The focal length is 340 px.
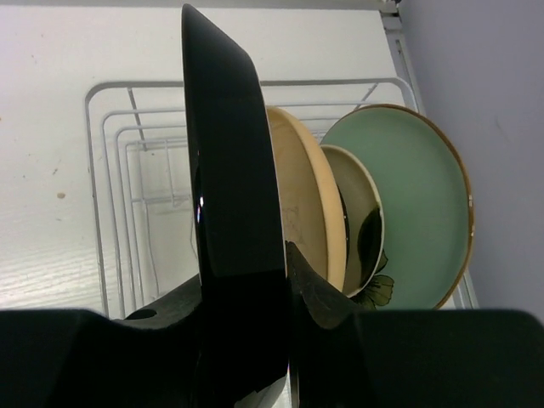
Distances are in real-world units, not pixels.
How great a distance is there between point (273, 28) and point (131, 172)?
0.926 ft

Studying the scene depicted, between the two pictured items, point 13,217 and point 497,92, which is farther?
point 497,92

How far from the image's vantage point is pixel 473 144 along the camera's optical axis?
471mm

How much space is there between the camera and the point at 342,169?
1.030ft

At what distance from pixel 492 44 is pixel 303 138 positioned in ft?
1.19

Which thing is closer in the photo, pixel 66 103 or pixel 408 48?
pixel 66 103

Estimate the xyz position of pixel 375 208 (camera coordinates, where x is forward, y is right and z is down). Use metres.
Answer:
(0.285, 0.086, 0.002)

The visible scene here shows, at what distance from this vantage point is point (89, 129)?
14.44 inches

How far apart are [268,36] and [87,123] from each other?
0.27 meters

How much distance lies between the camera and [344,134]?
0.35 meters

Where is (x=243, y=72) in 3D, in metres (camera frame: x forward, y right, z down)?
(0.106, -0.010, -0.043)

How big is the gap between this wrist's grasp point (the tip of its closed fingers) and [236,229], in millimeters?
58

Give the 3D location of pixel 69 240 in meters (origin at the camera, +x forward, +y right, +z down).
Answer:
(0.345, -0.212, 0.036)

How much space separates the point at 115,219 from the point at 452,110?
48.2cm

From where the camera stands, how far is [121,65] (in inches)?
15.73

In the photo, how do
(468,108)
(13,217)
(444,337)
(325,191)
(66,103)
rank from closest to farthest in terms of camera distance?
(444,337) < (325,191) < (13,217) < (66,103) < (468,108)

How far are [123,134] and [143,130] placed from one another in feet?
0.07

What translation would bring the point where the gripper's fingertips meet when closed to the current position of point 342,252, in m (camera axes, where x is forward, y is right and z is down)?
(0.060, 0.048, 0.009)

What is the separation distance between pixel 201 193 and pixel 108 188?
1.048 ft

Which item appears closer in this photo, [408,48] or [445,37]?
[445,37]

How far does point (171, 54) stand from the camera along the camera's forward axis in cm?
42.0

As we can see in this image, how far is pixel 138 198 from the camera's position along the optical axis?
0.37 meters

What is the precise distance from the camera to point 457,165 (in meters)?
0.24

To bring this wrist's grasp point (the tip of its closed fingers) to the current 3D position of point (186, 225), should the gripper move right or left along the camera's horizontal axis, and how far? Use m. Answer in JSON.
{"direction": "left", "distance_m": 0.093}

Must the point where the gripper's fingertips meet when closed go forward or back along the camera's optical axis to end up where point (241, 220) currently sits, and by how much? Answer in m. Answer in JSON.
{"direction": "back", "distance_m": 0.056}

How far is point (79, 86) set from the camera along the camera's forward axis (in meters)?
0.38

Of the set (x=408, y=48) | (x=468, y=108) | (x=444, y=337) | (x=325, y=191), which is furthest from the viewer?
(x=408, y=48)
